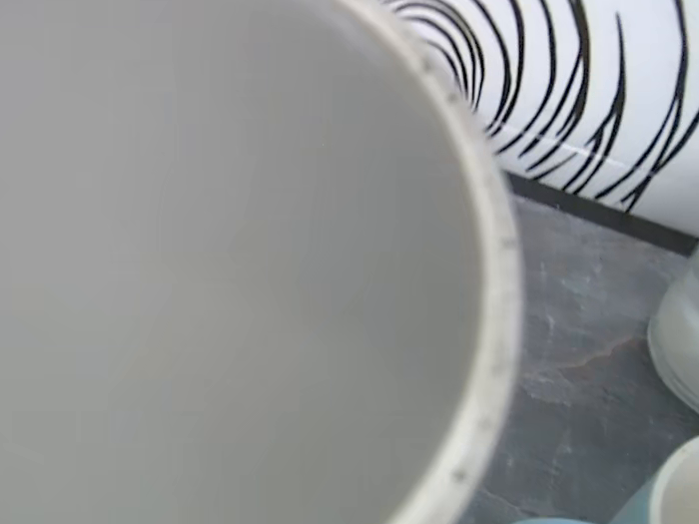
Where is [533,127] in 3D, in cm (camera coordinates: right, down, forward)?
(10.6, -7.8, 49.6)

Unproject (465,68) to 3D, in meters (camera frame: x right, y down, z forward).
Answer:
(0.065, -0.115, 0.490)

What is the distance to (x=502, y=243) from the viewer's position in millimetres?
70

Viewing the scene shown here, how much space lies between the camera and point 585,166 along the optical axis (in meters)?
0.50

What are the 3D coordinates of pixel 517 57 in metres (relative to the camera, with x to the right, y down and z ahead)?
(0.092, -0.115, 0.474)

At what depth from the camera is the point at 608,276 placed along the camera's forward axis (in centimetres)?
43.6

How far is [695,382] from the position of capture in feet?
1.25

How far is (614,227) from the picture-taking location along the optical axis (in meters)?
0.48

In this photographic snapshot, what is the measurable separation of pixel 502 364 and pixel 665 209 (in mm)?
456

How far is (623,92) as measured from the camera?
1.518 feet

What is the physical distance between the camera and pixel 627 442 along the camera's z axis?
375 mm

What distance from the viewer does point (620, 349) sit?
40.7 cm

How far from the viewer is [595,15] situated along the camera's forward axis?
1.454 feet
